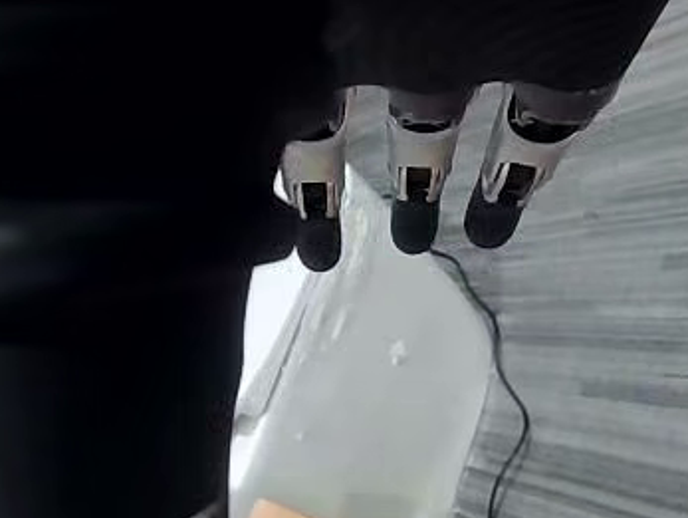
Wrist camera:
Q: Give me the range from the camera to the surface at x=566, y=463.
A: 32.0 inches
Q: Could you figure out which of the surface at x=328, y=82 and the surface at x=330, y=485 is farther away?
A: The surface at x=330, y=485
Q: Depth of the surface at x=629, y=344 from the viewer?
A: 32.6 inches
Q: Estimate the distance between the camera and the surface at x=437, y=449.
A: 35.4 inches
